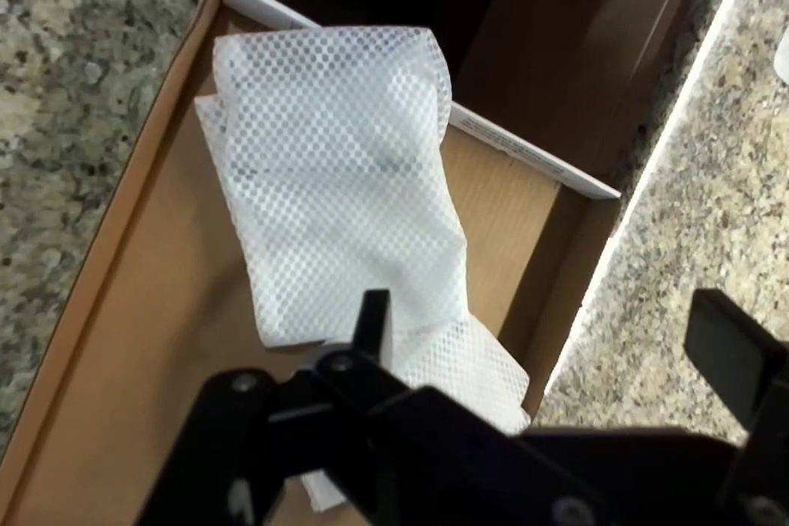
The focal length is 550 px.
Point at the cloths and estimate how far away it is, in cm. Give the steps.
Location: (339, 175)
Edges: (247, 265), (455, 211)
Size in pixels = √((455 - 247)² + (265 - 211)²) = 215 px
Physical size ≈ 14.1 cm
Depth = focal length × physical size / size in pixels = 550 × 14.1 / 215 = 36.1 cm
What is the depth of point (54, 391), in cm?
35.3
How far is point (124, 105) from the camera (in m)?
0.35
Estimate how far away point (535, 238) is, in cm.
45.5
